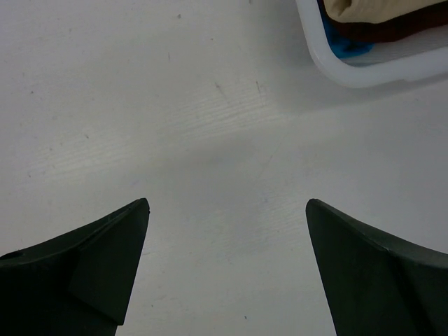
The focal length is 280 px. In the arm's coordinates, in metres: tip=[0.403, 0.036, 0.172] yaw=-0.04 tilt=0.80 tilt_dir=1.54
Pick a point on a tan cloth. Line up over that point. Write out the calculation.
Tan cloth: pixel (351, 13)
Going straight down, the gripper lands at: (231, 177)
Error right in the image ≈ 0.085 m
Error up in the image ≈ 0.124 m
Image right, in the arm's axes = (cos(yaw), sin(yaw)) = (cos(-0.04), sin(-0.04)) = (0.999, -0.040)
Image up, in the arm's axes = (-sin(yaw), cos(yaw)) = (0.040, 0.999)
Move = error right × image right + error up × image up = 0.085 × (0.999, -0.040) + 0.124 × (0.040, 0.999) = (0.090, 0.120) m
Goal = tip + move = (0.403, 0.036) + (0.090, 0.120) = (0.493, 0.156) m
Length of the move = √(0.090² + 0.120²) = 0.150 m
Already lined up (within 0.02 m)? 0.150 ≥ 0.02, so no
